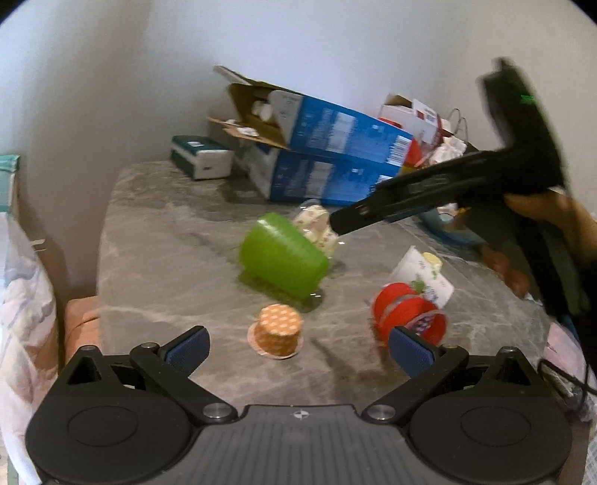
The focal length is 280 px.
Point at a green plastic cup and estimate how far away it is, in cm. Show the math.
Position in the image: (276, 254)
Edge pixels: (248, 232), (318, 283)
Span in pixels = √((318 − 248)² + (283 − 232)²) = 87 px
Actual span ≈ 9.1 cm
Depth = focal length × actual span / span in pixels = 280 × 9.1 / 87 = 29.3 cm
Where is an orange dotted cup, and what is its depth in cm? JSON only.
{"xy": [276, 337], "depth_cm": 23.1}
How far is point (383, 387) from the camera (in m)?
0.241
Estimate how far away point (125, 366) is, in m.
0.078
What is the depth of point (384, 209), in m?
0.174
